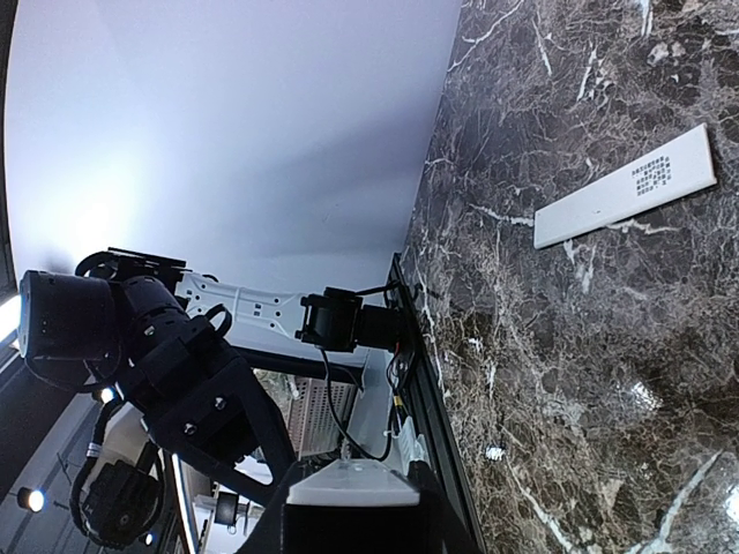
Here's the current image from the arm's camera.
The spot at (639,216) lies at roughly 163 mm from the camera.
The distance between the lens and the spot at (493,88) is 380 mm.
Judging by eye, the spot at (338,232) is 740 mm from the camera.
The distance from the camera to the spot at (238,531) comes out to 2870 mm.
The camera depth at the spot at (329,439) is 1013 mm.
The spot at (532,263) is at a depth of 266 mm.
